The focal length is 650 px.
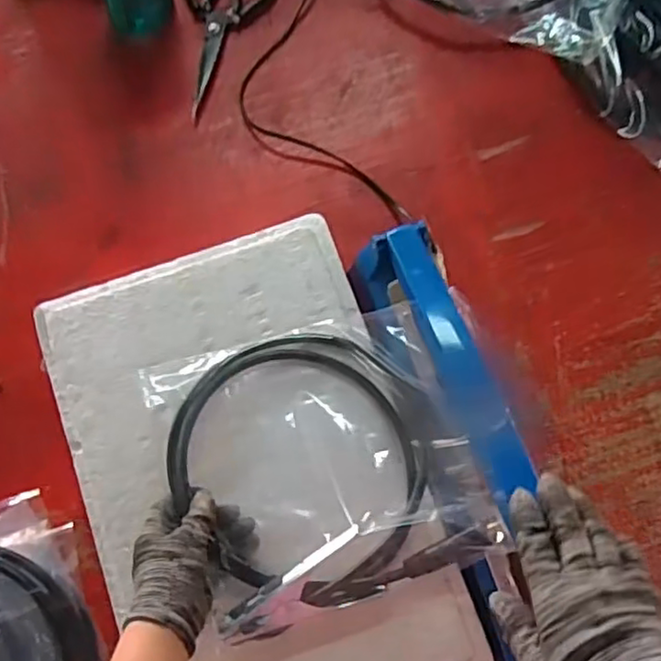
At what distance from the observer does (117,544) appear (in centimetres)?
52.0

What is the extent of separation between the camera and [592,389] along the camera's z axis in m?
0.645

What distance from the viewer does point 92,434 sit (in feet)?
1.818

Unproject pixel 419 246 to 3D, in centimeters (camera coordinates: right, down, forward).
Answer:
(7.3, -6.6, 56.8)

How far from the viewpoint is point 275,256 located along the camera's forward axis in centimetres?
60.9

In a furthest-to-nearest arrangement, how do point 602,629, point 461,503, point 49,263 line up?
point 49,263
point 461,503
point 602,629

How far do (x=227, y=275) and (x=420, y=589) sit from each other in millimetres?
321

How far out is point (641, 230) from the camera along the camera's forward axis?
2.260ft

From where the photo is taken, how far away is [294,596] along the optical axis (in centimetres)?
48.0

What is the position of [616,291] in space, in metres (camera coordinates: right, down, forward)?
(0.284, -0.033, 0.679)

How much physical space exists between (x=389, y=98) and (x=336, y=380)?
33.5 cm

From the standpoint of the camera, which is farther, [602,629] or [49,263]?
[49,263]

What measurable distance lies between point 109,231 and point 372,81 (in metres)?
0.321

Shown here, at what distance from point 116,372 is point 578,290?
456 mm

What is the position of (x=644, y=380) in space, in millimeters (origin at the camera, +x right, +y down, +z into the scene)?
(303, 53, 646)

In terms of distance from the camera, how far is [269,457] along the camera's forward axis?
52.9 cm

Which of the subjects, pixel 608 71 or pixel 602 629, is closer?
pixel 602 629

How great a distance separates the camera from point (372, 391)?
56.9 centimetres

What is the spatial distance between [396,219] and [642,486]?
350mm

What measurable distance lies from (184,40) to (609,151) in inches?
18.06

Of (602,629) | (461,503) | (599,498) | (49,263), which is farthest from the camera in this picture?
(49,263)

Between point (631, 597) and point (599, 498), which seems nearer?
point (631, 597)

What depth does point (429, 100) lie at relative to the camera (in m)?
0.750
